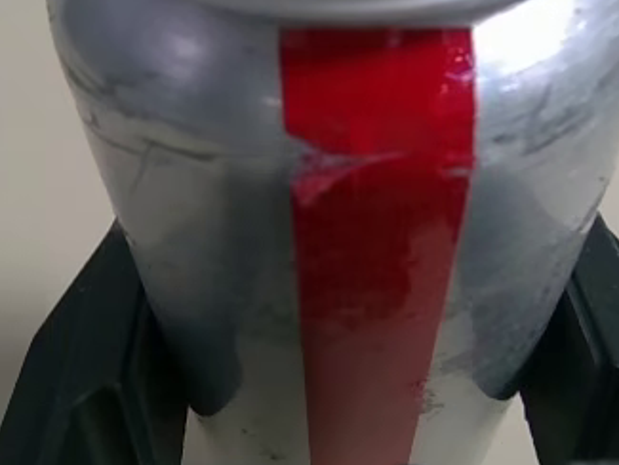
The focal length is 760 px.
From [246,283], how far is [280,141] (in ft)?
0.06

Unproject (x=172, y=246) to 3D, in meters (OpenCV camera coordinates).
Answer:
(-0.012, 0.001, 0.068)

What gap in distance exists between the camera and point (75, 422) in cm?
7.6

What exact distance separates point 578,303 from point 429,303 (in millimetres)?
25

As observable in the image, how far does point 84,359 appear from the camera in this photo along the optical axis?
0.267ft

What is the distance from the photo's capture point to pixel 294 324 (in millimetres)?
70

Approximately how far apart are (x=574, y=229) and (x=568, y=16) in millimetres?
24

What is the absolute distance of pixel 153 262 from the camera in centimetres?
7.4

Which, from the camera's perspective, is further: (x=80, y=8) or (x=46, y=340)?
(x=46, y=340)

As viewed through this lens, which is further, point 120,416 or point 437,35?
point 120,416

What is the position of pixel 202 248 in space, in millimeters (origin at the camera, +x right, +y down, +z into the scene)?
(-9, 1, 65)

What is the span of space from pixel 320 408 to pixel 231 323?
0.02 m

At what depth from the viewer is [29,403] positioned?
0.08 meters

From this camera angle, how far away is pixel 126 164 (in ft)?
0.21

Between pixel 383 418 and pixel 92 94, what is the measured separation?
0.155ft

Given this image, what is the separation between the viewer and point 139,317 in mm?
87

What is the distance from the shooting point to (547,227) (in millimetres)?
65

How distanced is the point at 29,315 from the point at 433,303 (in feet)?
0.47

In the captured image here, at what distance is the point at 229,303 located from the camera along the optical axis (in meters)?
0.07

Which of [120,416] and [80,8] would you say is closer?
[80,8]

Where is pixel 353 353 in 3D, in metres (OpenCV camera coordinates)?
(0.004, 0.011, 0.073)
